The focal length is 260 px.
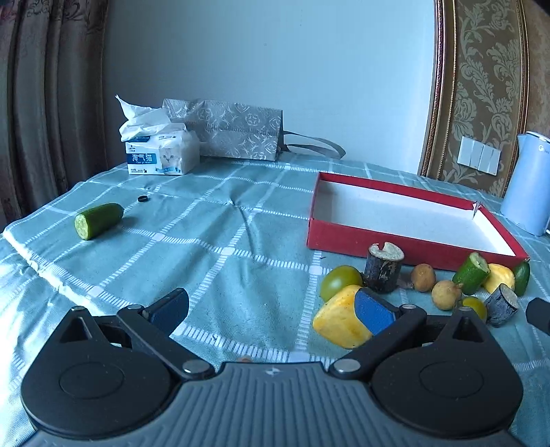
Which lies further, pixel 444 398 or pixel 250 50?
pixel 250 50

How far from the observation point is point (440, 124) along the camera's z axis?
23.47 inches

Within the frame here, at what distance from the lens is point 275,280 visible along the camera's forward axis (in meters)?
0.228

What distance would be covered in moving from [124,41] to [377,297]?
1218 millimetres

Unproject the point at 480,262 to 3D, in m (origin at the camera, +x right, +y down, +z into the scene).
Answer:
(0.223, 0.036, 0.208)

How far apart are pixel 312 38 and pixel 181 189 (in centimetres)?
65.2

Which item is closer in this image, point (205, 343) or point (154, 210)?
point (205, 343)

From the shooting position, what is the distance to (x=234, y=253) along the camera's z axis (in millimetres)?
258

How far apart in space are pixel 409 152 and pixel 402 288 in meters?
0.667

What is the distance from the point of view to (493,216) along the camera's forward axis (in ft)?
1.035

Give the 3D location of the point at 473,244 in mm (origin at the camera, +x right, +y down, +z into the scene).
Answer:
(304, 23, 301)

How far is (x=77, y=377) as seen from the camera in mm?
43

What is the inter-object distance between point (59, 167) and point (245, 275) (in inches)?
35.50

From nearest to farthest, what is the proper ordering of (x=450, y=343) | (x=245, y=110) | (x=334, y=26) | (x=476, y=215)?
(x=450, y=343) → (x=476, y=215) → (x=245, y=110) → (x=334, y=26)

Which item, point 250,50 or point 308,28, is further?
point 250,50

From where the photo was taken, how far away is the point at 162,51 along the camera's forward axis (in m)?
0.737

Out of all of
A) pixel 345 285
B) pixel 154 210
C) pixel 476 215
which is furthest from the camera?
pixel 476 215

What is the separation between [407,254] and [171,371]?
0.832 feet

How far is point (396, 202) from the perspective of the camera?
397 millimetres

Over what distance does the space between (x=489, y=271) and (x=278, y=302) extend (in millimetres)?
225

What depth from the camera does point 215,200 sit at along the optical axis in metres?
0.366

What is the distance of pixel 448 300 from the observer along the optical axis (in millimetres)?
187

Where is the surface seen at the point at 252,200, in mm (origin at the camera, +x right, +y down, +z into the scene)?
(-29, -42, 375)
